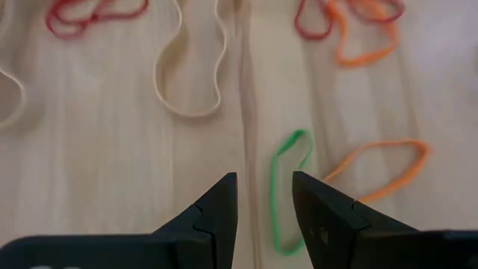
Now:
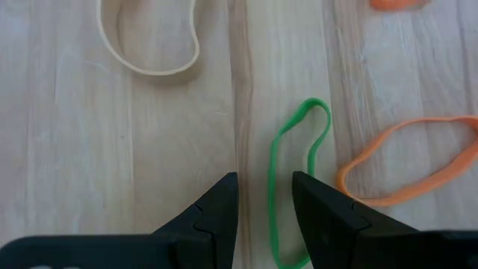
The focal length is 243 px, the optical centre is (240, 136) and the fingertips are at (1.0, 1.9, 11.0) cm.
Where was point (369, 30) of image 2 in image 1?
[337, 81]
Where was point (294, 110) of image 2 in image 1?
[287, 137]
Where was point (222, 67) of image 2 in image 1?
[235, 109]
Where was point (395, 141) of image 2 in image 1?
[361, 159]
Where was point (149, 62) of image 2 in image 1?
[184, 107]
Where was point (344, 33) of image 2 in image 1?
[321, 83]
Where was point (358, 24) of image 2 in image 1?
[331, 77]
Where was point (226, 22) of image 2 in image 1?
[238, 78]
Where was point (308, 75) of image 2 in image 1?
[296, 113]
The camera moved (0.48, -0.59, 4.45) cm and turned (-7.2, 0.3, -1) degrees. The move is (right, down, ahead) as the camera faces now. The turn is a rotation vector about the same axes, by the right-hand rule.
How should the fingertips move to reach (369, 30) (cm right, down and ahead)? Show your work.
Match in image 1: (337, 81)
Lens distortion: small
Without the rotation = (337, 81) rotated by (7.2, -0.3, 1) degrees = (340, 50)
Disparity in x = 340 - 369 = -29 px
Pixels from centre = 340 - 240 = 100 px
Depth = (focal length * move right - pixels from centre * move ahead) / disparity = (243 * 0.48 - 100 * 4.45) / (-29) = (116.64 - 445) / (-29) = -328.36 / (-29) = 11.3 cm
Right of the camera = (x - centre x) * depth / focal length = (369 - 240) * 11.3 / 243 = 6.0 cm
Down from the camera = (y - centre y) * depth / focal length = (30 - 136) * 11.3 / 243 = -4.9 cm
From the fingertips = (right, down, depth) - fingertips = (6.0, -4.9, 11.3) - (1.0, 1.9, 11.0) = (5.0, -6.8, 0.3) cm
Between the fingers? no
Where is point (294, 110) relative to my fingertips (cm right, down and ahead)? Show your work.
Match in image 1: (287, 137)
Lens distortion: small
Without the rotation = (287, 137) rotated by (7.2, -0.3, 1) degrees = (286, 107)
Disparity in x = 286 - 294 = -8 px, too small to triangulate
Depth by eye ~ 11.1 cm
Right of the camera = (x - centre x) * depth / focal length = (294 - 240) * 11.1 / 243 = 2.5 cm
Down from the camera = (y - centre y) * depth / focal length = (110 - 136) * 11.1 / 243 = -1.2 cm
From the fingertips = (right, down, depth) - fingertips = (2.5, -1.2, 11.1) - (1.0, 1.9, 11.0) = (1.5, -3.1, 0.1) cm
Between the fingers? no
